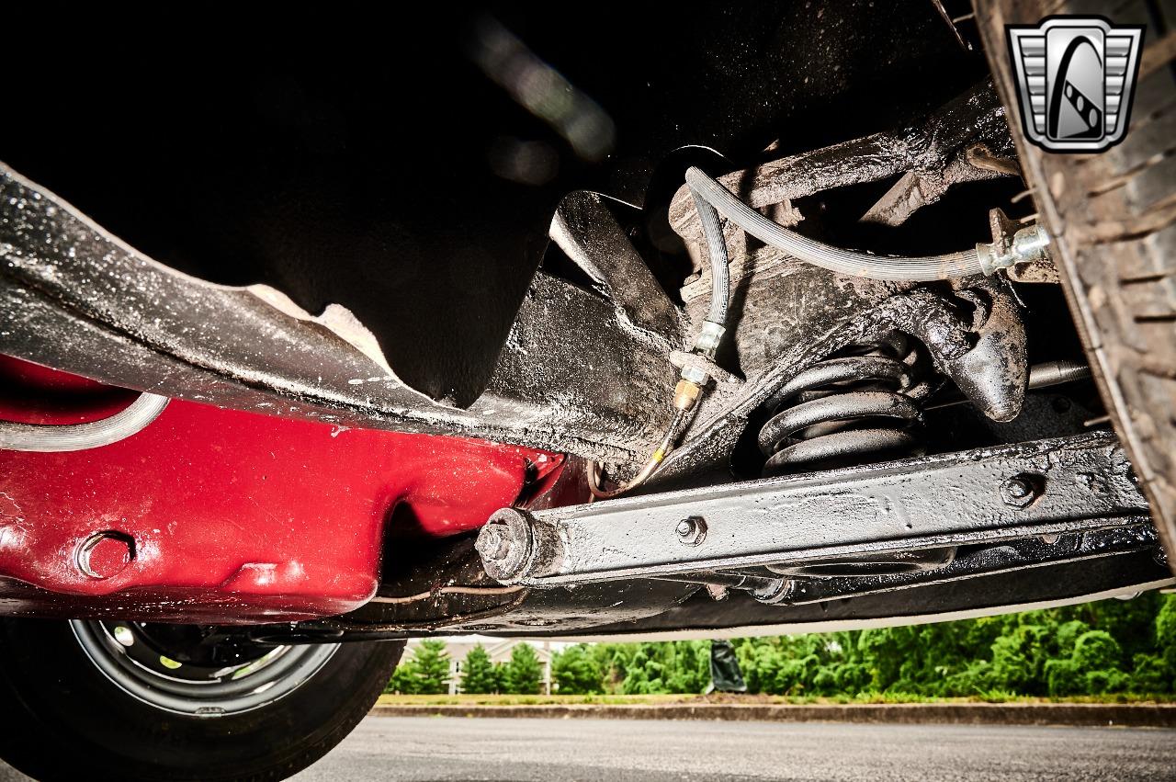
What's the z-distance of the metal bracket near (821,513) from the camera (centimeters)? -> 49.4 cm
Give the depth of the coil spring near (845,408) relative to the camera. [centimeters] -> 56.8 cm
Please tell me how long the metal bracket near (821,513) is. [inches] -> 16.1 in
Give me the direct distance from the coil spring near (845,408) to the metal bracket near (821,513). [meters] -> 0.106 m
